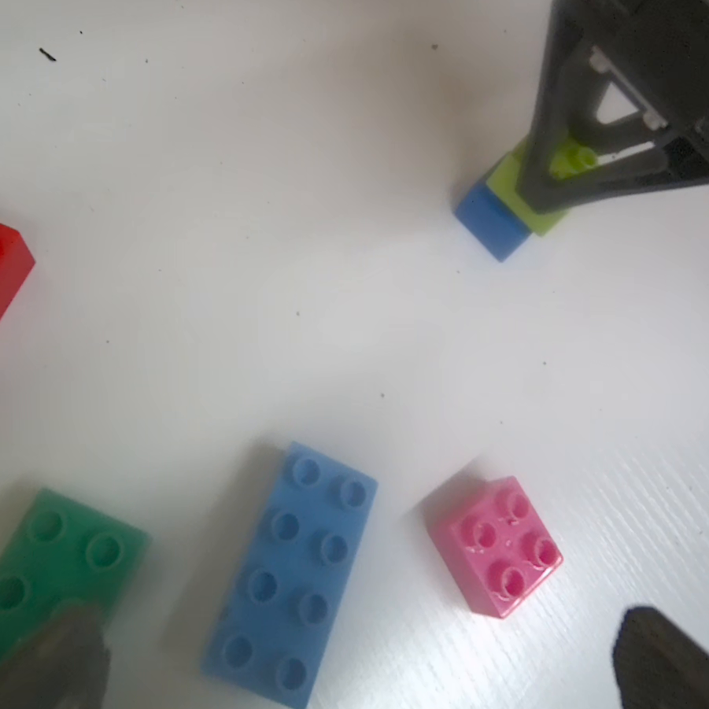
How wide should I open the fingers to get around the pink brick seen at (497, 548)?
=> 3.5 centimetres
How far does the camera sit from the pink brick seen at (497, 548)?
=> 17.6 centimetres
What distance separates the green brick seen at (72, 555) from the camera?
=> 14.0 centimetres
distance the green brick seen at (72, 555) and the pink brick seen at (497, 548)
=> 12.8 centimetres
